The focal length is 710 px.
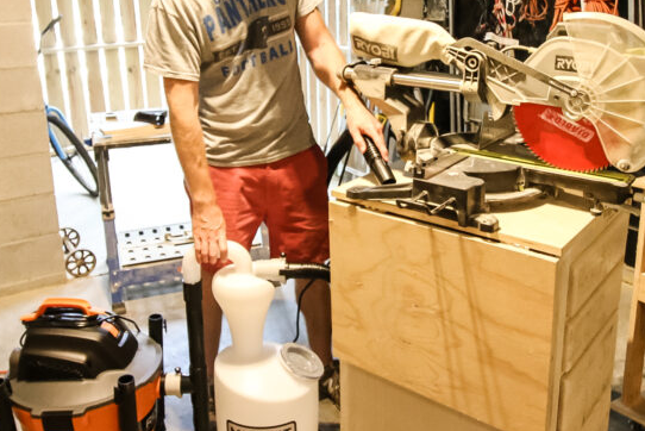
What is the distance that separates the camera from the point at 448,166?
1.72m

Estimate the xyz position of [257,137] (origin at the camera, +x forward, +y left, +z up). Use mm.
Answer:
(2138, 196, 238)

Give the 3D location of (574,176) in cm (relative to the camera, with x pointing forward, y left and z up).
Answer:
(161, -58, 9)

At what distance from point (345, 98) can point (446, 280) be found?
22.8 inches

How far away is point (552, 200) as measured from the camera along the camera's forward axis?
5.50 ft

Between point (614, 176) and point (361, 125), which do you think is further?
point (361, 125)

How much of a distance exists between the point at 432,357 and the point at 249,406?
1.71 feet

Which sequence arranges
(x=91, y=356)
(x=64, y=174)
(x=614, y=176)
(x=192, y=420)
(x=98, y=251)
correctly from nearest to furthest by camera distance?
(x=614, y=176) → (x=91, y=356) → (x=192, y=420) → (x=98, y=251) → (x=64, y=174)

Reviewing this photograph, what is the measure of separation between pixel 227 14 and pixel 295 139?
441 millimetres

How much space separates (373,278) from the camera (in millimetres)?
1778

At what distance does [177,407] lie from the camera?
254 centimetres

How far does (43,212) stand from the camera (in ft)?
10.9

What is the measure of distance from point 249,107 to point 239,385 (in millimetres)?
790

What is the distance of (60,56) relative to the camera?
5893 millimetres

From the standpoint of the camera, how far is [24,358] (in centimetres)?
190

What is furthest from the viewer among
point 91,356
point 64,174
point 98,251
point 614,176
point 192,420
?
point 64,174

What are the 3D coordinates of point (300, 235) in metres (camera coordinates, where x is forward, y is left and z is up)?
(2.28, 0.07, -0.06)

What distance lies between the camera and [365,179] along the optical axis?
1.84m

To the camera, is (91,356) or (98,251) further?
(98,251)

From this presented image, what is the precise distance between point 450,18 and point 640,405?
2220 mm

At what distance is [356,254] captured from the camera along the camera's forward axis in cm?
179

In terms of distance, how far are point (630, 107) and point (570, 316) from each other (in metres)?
0.47

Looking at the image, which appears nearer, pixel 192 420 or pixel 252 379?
pixel 252 379
